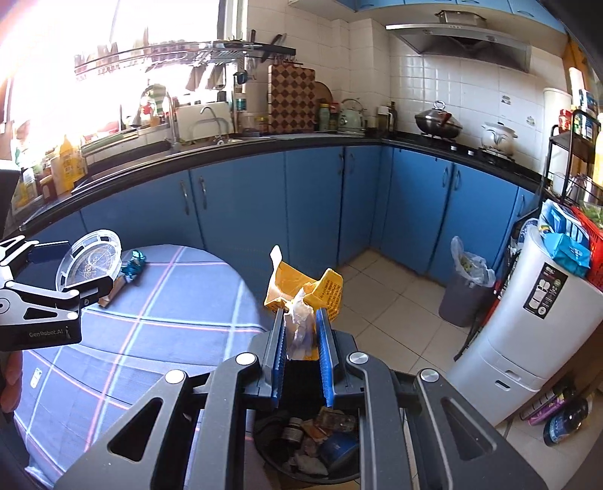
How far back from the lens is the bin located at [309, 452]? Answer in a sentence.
From the viewpoint of this photo, the bin located at [309, 452] is 36.0 cm away.
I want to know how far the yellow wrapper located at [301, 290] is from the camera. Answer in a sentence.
Looking through the camera, the yellow wrapper located at [301, 290] is about 13.8 cm away.
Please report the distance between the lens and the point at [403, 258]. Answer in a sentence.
The z-distance from the camera to the point at [403, 258] is 140.0 cm.
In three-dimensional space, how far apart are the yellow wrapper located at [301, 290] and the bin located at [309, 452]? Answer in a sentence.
As the crow flies, the yellow wrapper located at [301, 290] to the bin located at [309, 452] is 45.5 cm.
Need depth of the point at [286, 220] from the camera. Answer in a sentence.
The range from the camera to the point at [286, 220] is 98.6 cm.
